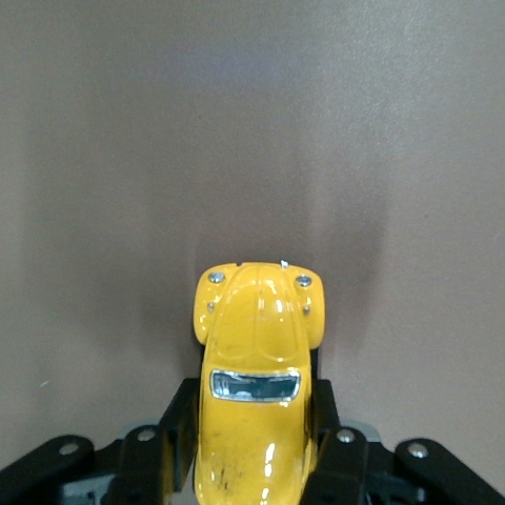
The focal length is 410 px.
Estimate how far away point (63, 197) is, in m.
0.154
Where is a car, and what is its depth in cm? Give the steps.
Location: (257, 390)
Endpoints: (201, 382), (311, 382)
Size in the image = 311 - 201 = 110 px
True size ≈ 3.6 cm
Distance = focal length × true size / size in the image = 410 × 3.6 / 110 = 13.4 cm
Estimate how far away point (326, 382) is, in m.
0.151
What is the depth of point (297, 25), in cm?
15.0
